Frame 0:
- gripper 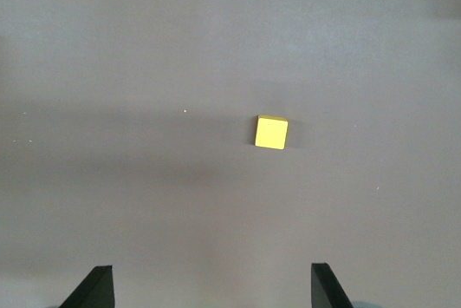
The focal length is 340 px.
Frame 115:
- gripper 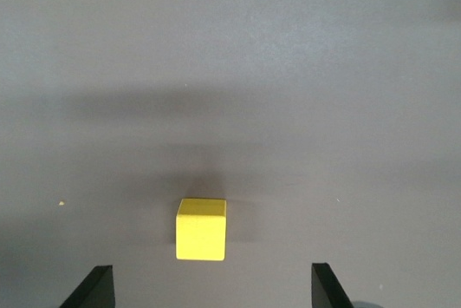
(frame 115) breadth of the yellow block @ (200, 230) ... 0.051 m
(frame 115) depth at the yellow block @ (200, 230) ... 0.331 m
